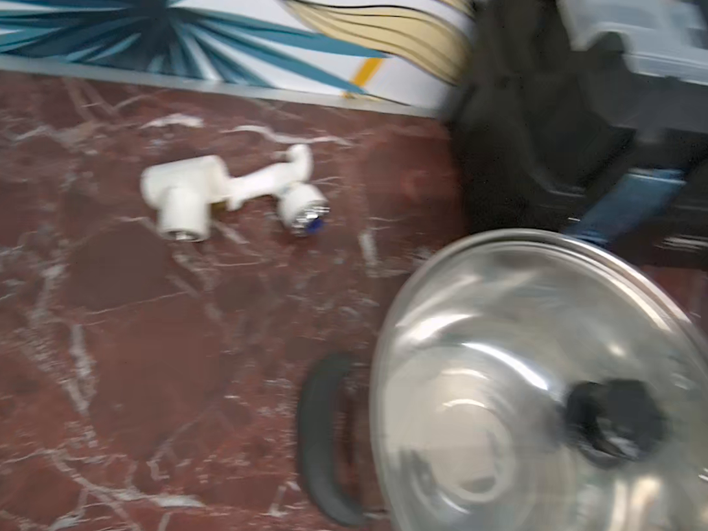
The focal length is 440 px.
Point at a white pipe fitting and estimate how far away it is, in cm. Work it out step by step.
Location: (230, 194)
Opposite edges: (152, 208), (316, 187)
Size in pixels = √((316 − 152)² + (208 − 187)²) = 165 px
Real size ≈ 13.8 cm
Depth = focal length × real size ÷ size in pixels = 440 × 13.8 ÷ 165 = 36.8 cm
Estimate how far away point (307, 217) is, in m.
0.38
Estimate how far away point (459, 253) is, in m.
0.29
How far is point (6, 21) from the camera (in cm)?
40.1
